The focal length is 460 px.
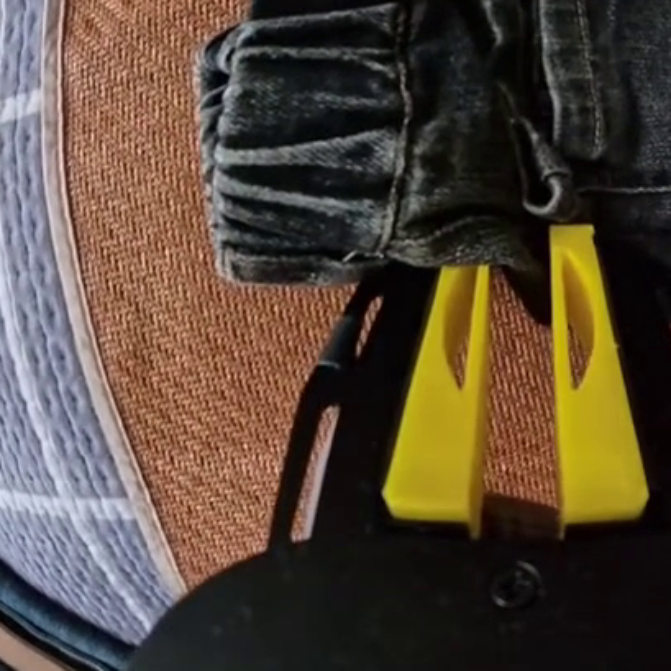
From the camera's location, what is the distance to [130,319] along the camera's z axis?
268 mm

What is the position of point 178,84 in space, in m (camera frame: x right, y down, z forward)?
(-0.096, -0.128, 0.232)

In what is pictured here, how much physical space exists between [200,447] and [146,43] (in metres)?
0.227

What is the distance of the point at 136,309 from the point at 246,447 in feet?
0.320

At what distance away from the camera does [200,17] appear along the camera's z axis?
221 millimetres

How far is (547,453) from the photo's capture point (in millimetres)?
247

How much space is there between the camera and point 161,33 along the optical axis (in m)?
0.226

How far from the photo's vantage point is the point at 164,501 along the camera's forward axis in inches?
11.39

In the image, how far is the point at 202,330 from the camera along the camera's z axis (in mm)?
262

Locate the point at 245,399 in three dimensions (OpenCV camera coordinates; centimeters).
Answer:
(-5.1, 3.6, 26.7)

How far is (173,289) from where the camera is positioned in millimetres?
260

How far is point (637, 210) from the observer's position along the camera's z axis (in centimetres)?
18.1

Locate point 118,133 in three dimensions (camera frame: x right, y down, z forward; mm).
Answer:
(-132, -103, 244)

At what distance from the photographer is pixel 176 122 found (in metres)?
0.238
